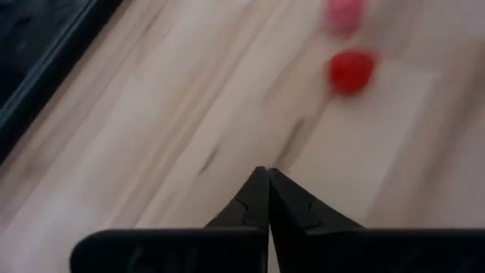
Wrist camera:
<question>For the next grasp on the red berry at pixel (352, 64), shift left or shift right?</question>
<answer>right</answer>
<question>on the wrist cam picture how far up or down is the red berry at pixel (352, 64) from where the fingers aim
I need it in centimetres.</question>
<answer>4.9 up</answer>
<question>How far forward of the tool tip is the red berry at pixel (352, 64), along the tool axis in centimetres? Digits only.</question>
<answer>3.8</answer>
